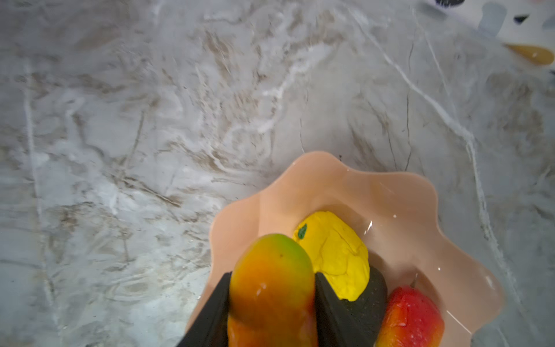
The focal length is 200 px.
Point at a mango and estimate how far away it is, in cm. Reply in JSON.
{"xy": [272, 311], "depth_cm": 7.3}
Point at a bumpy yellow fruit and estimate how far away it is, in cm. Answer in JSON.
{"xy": [332, 243], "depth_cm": 16.1}
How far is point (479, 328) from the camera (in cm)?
15.9
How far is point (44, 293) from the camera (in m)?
0.224
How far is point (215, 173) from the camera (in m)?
0.238
